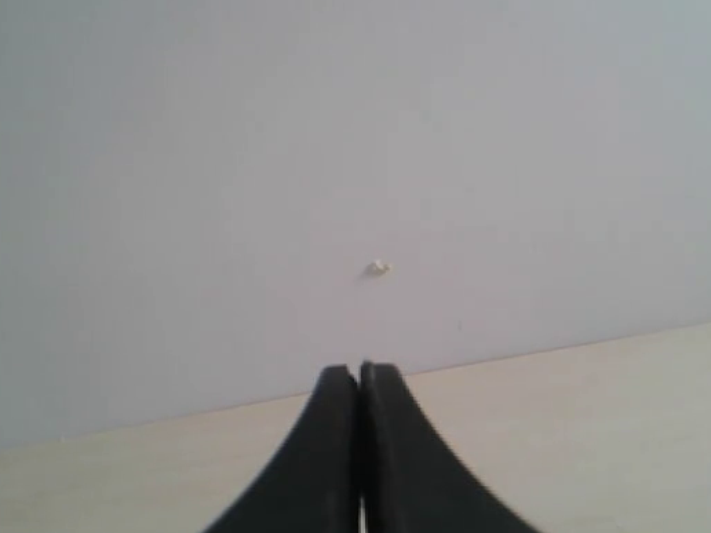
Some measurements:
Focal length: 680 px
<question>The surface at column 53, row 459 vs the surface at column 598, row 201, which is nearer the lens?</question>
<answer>The surface at column 53, row 459.</answer>
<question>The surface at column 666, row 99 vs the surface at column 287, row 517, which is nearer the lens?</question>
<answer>The surface at column 287, row 517.</answer>
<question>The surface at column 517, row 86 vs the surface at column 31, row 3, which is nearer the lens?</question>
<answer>The surface at column 31, row 3.</answer>
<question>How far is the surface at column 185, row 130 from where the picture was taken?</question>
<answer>645 millimeters.</answer>
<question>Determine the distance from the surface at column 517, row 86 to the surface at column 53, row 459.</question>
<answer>597 millimeters.</answer>
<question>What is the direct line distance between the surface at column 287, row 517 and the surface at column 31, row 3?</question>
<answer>633 millimeters.</answer>
